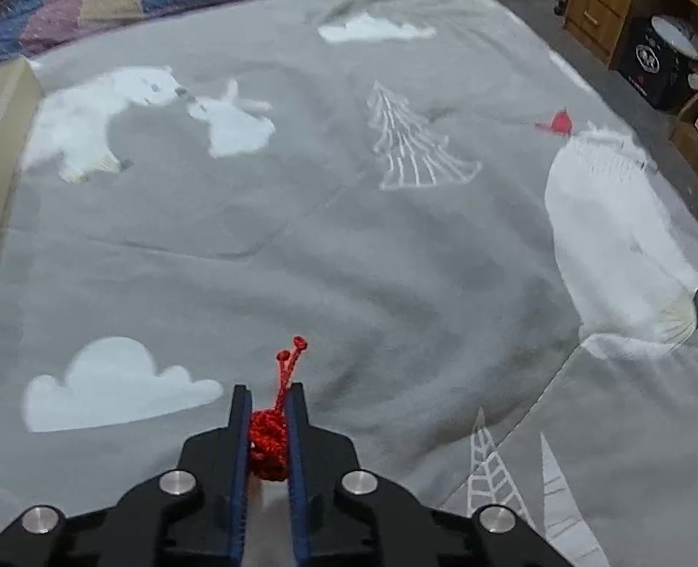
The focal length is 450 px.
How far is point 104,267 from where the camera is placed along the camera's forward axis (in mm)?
170

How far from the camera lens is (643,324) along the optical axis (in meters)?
0.167

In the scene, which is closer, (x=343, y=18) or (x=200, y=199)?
(x=200, y=199)

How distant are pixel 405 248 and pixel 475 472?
0.293 feet

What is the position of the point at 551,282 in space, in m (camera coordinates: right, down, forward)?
(0.085, 0.000, 0.175)

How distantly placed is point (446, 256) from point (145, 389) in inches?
4.96

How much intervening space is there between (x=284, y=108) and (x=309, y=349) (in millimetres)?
131

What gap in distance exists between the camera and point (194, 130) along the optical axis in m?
0.210

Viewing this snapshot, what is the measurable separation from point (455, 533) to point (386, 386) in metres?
0.084

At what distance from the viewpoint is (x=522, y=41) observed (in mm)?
280

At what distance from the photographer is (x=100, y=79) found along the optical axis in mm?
240

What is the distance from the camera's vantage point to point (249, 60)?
24.4cm

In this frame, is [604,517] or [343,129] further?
[343,129]

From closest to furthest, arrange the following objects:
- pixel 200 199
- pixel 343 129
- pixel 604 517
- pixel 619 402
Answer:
pixel 604 517, pixel 619 402, pixel 200 199, pixel 343 129

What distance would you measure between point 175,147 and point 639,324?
23.4cm

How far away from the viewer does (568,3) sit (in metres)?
1.752

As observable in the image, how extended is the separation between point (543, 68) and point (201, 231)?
0.818 ft

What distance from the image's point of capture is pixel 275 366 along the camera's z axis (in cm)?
15.3

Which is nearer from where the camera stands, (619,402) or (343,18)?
(619,402)

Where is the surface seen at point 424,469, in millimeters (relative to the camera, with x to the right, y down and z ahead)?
(27, 60, 138)

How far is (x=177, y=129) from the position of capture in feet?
0.690

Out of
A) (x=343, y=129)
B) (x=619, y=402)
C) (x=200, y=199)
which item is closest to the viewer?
(x=619, y=402)

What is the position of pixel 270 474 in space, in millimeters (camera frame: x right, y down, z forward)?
(-20, 51, 111)
